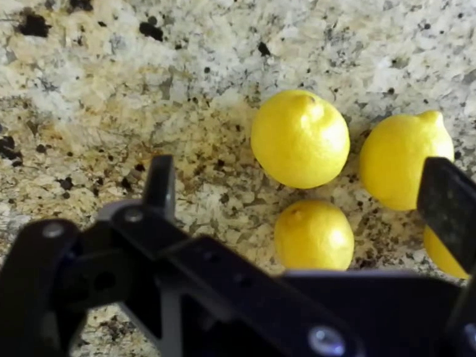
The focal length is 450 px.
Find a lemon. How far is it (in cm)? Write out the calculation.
Pixel: (300, 130)
Edges: (255, 117), (344, 162)
Apparent size = √((344 - 255)² + (162 - 117)²) = 100 px
Actual size ≈ 6.4 cm
Depth = focal length × actual size / apparent size = 450 × 6.4 / 100 = 28.8 cm
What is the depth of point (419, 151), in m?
0.288
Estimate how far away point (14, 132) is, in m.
0.332
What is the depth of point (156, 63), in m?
0.314
